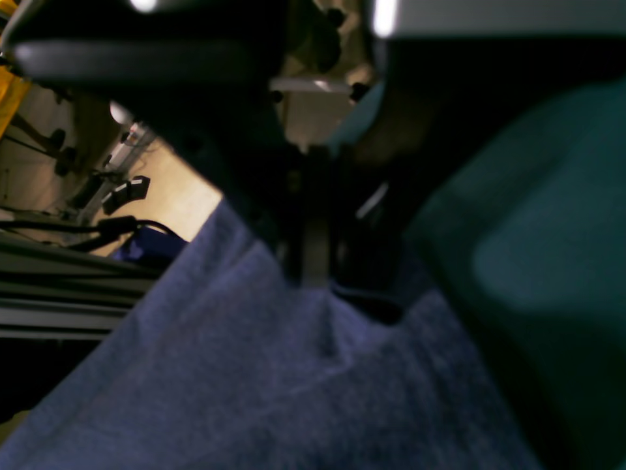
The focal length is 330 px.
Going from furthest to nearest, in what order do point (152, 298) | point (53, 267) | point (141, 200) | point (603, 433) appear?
point (141, 200), point (53, 267), point (152, 298), point (603, 433)

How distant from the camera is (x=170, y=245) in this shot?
1.309 feet

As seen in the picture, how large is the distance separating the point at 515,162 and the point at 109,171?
6.833 feet

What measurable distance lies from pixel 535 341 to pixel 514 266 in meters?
0.03

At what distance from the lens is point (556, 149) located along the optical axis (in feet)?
0.41

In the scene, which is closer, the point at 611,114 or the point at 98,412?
the point at 611,114

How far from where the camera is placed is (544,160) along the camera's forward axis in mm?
124

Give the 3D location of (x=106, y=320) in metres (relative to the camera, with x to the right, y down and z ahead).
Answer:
(-0.194, 0.081, 0.335)

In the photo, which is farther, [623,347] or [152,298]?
[152,298]

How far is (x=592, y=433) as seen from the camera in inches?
3.85

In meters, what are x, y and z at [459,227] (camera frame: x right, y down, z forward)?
(0.060, -0.003, 0.134)

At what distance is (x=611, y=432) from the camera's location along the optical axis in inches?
3.76

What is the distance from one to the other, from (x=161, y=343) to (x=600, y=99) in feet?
0.72

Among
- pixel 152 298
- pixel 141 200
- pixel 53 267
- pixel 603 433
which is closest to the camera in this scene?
pixel 603 433

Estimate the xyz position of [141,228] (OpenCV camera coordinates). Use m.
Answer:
(-0.198, -0.008, 0.401)

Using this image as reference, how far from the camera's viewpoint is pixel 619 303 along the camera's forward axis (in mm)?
102

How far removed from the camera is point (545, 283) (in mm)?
114

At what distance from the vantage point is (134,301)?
1.130ft

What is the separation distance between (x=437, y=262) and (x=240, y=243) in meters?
0.10

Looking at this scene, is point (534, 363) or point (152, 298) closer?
point (534, 363)

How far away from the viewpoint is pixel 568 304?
0.11 metres

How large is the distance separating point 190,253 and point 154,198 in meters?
1.63

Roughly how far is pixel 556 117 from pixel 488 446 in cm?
11.6
